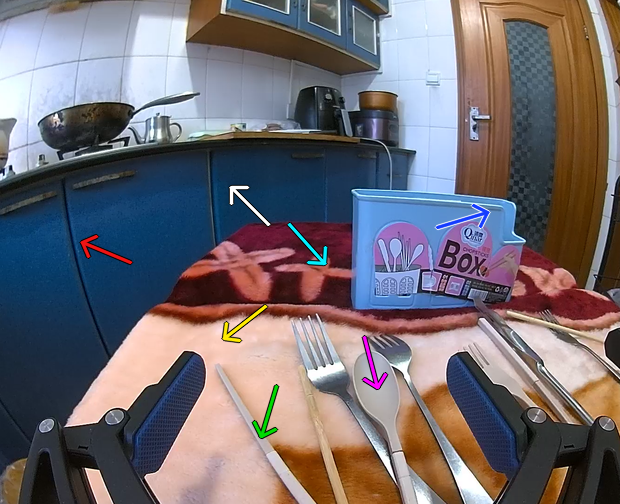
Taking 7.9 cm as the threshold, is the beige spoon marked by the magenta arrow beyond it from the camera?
yep
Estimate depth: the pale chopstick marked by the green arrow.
~13.3 cm
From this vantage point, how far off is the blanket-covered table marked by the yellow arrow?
~22.0 cm
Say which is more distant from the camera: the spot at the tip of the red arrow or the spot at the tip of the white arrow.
the spot at the tip of the white arrow
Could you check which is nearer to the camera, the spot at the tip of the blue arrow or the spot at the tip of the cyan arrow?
the spot at the tip of the blue arrow
